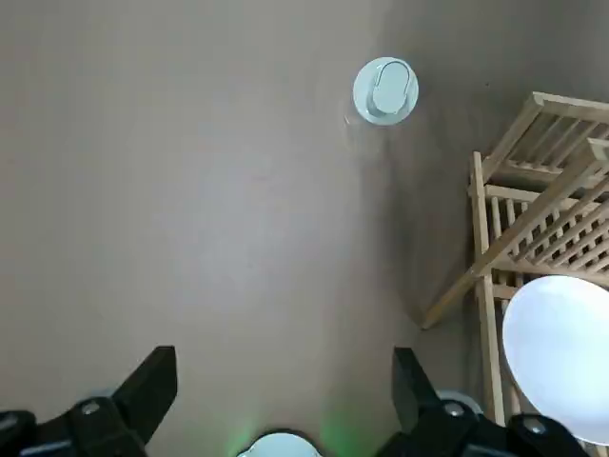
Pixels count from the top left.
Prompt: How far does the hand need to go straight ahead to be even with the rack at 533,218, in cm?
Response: 22.6 centimeters

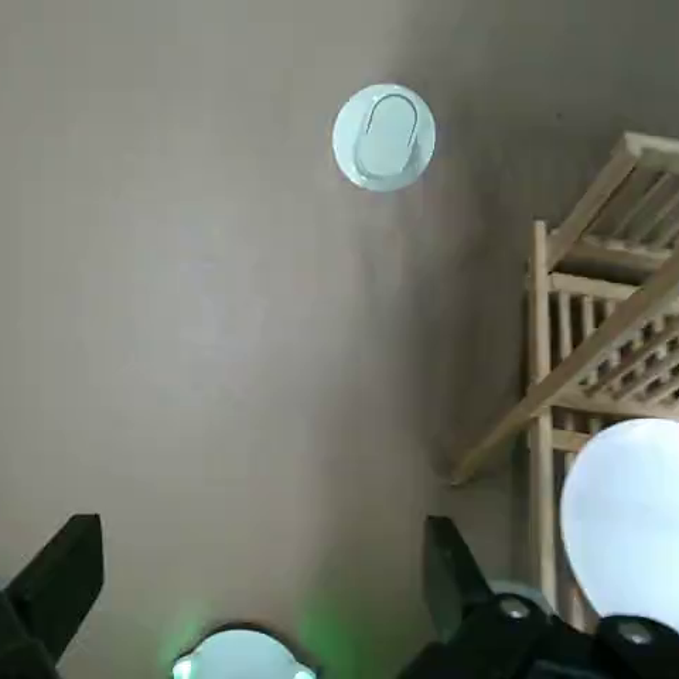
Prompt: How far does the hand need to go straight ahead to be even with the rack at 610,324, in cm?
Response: 21.5 centimeters

